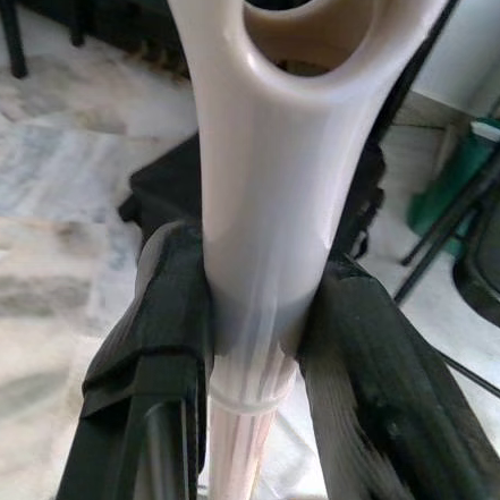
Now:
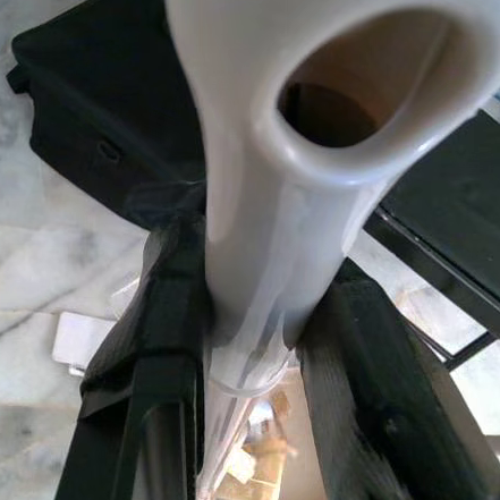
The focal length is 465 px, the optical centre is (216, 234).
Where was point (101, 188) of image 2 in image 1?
hidden
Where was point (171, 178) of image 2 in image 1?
hidden
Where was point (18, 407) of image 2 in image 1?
out of view
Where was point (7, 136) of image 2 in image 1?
[117, 260]
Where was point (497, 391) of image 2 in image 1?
out of view
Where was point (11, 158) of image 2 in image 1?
[121, 278]
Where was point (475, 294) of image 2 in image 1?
out of view
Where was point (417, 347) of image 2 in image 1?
on the gripper
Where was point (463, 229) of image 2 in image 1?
out of view
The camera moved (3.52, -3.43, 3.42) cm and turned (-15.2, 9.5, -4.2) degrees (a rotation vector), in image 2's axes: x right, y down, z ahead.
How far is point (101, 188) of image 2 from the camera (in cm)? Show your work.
Same point in image 1: hidden, so can't triangulate
Estimated depth: about 83.8 cm
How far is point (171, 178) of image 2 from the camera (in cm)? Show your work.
Same point in image 1: hidden, so can't triangulate
Estimated depth: about 69.0 cm
